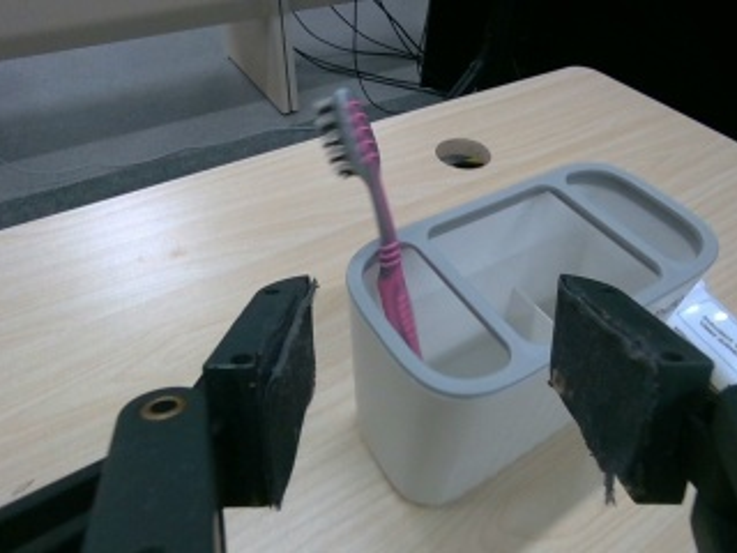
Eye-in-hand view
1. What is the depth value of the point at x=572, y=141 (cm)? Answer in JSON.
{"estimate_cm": 46.1}
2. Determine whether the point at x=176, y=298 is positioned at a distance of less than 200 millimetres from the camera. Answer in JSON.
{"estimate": false}
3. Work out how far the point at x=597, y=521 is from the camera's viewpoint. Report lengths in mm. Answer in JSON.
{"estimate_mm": 230}
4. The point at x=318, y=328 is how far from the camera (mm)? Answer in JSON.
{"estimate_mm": 306}
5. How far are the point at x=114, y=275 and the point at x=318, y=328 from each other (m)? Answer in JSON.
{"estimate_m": 0.142}
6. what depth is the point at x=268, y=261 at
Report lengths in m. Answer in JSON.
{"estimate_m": 0.345}
